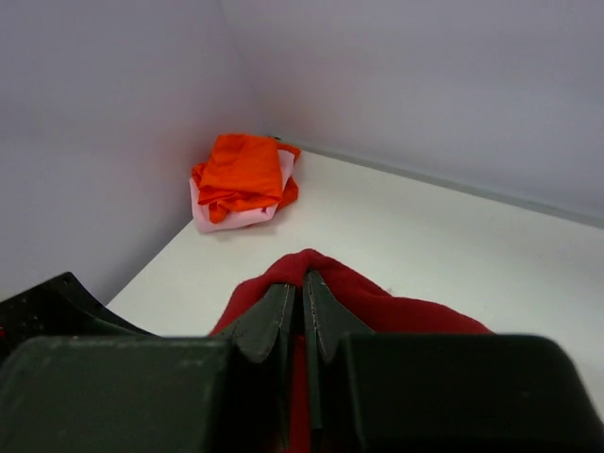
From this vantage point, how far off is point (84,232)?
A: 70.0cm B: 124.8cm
A
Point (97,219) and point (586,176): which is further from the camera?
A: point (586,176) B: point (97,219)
B
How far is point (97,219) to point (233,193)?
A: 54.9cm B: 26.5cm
B
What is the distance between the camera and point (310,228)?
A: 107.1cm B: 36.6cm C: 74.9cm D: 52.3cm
C
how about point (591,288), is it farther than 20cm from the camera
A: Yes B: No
A
